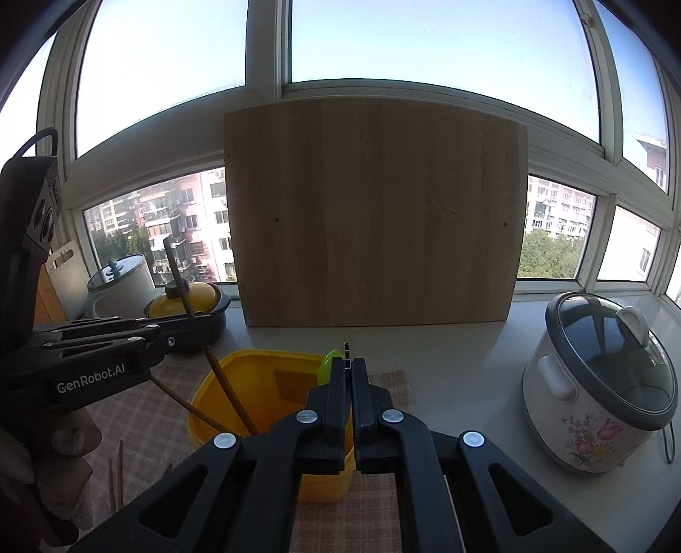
### Between pixel [144, 438] and pixel [295, 246], which is at greater depth?
Pixel [295, 246] is farther.

### Compared with pixel [249, 339], is pixel [348, 166] closer to the camera?
Yep.

### How far is pixel [320, 365] from where the picture was taken (m)?
The depth is 0.230 m.

### Depth estimate for pixel [328, 201], please. In m, please.
That's 0.403 m.

